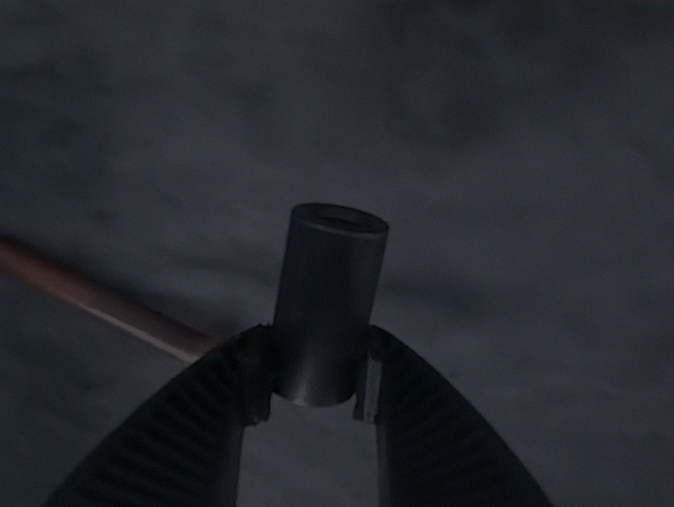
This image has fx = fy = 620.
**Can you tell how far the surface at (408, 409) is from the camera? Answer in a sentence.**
It's roughly 104 mm from the lens.

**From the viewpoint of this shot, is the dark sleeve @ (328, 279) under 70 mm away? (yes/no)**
no

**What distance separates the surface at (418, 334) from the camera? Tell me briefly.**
Approximately 186 mm.

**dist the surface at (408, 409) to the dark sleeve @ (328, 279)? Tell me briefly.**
Somewhere around 26 mm.

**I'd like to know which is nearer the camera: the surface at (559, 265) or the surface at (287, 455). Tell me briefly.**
Should be the surface at (559, 265).

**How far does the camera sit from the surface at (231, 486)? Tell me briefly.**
Maybe 97 mm.

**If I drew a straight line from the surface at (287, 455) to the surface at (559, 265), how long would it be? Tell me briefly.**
Close to 110 mm.

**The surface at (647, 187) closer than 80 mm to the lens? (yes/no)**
no

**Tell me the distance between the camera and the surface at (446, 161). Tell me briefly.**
Roughly 162 mm from the viewpoint.

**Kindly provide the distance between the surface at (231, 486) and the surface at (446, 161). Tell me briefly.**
Somewhere around 99 mm.

